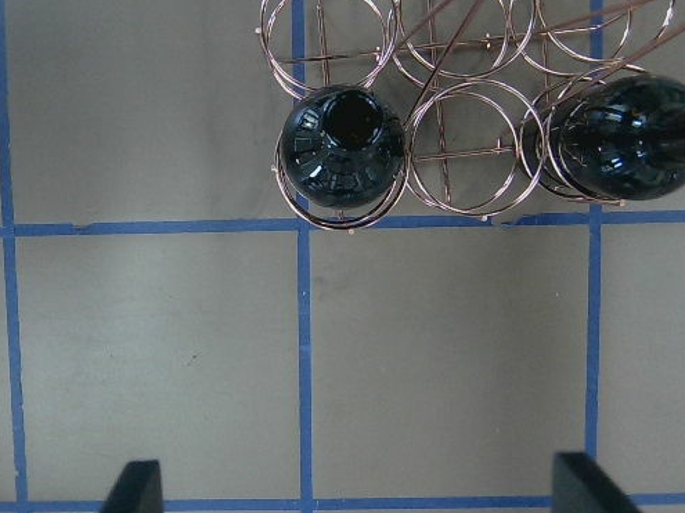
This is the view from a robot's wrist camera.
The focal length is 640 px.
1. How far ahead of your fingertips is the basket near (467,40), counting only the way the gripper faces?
About 0.368m.
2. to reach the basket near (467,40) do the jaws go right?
Yes.
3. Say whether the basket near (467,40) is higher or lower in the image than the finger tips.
Higher.
